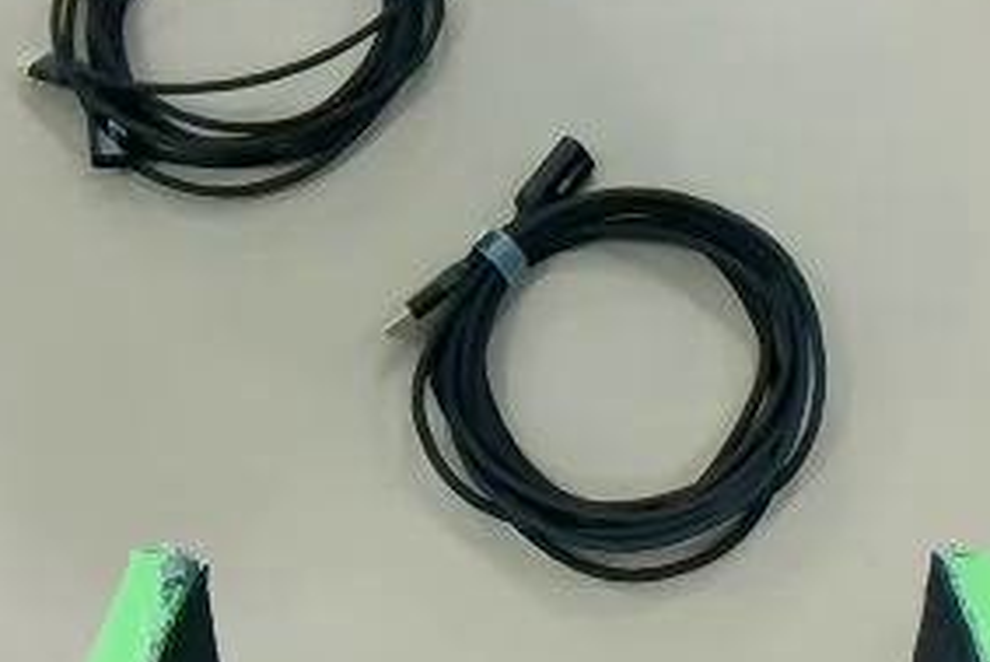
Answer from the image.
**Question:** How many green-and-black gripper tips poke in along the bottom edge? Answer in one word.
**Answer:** Two

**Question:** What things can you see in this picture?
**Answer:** Coiled cables, a plain surface, gripper fingertips

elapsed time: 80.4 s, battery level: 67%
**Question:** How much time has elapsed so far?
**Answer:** The elapsed time is 80.4 s.

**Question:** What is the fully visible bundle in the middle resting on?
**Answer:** The black coiled cable is lying on a plain grey-beige surface.

**Question:** Would the coils located at (624,369) go between two walls 6 cm apart? Answer yes or no.
**Answer:** No.

